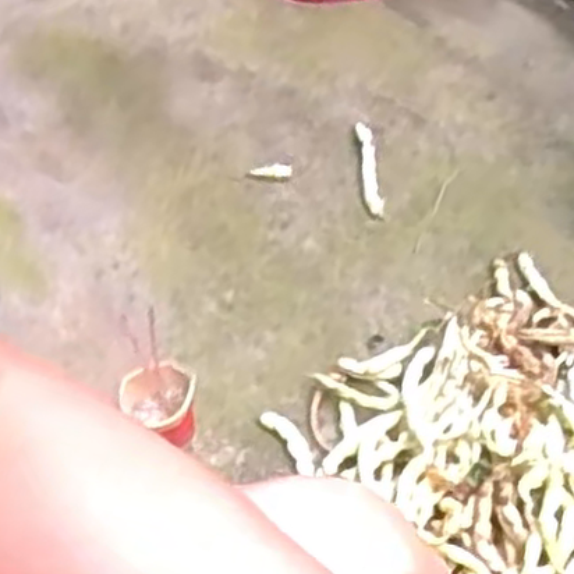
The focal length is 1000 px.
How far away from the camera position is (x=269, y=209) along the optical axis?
1177mm

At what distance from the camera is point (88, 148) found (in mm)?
1262

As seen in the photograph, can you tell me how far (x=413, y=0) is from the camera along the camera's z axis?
1.453 m

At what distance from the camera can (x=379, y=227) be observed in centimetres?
119.0

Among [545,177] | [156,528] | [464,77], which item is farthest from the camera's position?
[464,77]

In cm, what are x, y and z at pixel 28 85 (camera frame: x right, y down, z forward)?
(-31.9, -24.6, 132.7)

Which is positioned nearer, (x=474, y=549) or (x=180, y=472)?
(x=180, y=472)

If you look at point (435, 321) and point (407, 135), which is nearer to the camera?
point (435, 321)

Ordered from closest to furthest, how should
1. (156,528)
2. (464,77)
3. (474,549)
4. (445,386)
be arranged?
(156,528)
(474,549)
(445,386)
(464,77)

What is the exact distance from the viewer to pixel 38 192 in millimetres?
1268

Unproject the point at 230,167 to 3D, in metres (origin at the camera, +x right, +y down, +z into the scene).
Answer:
(-0.068, -0.144, 1.276)

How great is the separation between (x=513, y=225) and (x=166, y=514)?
934mm

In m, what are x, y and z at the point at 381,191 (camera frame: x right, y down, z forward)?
(0.112, -0.111, 1.204)

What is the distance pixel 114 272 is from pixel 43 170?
213 millimetres

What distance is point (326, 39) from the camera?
4.520 feet

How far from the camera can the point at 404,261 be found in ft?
3.831

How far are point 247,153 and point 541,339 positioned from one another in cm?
46.2

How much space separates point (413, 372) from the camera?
991mm

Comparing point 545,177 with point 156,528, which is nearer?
point 156,528

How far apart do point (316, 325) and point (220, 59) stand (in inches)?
19.48

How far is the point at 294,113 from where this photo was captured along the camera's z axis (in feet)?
4.281

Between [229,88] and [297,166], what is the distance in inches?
7.56
